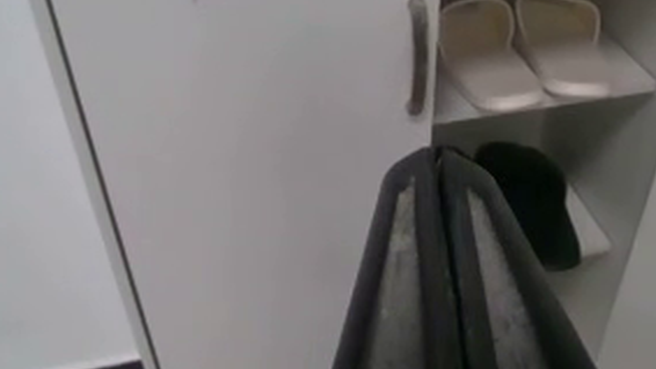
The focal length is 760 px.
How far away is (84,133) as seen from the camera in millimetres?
473

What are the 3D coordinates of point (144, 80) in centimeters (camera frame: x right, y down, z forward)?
(-10.8, -6.2, 46.4)

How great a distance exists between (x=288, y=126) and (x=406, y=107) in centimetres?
8.3

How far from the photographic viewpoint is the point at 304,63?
48.5cm

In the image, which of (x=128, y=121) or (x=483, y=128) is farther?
(x=483, y=128)

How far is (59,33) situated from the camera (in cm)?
43.4

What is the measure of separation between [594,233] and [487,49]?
24.8 centimetres

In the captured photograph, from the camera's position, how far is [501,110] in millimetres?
621

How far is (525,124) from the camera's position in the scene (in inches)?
34.93

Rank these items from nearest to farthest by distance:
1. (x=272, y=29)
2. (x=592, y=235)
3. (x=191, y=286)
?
1. (x=272, y=29)
2. (x=191, y=286)
3. (x=592, y=235)

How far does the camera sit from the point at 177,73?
467 millimetres

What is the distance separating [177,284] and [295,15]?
22.7 centimetres

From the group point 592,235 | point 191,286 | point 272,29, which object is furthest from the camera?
point 592,235

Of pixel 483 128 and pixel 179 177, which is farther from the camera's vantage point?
pixel 483 128

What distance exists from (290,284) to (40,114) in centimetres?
32.5

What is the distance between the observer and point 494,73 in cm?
64.6

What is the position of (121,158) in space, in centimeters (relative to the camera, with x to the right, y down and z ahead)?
(-13.0, -1.6, 49.3)

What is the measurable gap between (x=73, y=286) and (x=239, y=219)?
1.414ft

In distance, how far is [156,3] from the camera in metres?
0.437

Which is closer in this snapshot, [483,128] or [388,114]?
[388,114]

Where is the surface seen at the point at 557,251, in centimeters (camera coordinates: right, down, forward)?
(23.1, 6.8, 75.4)

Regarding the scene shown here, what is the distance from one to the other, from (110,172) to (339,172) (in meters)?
0.156

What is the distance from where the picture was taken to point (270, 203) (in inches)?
21.63
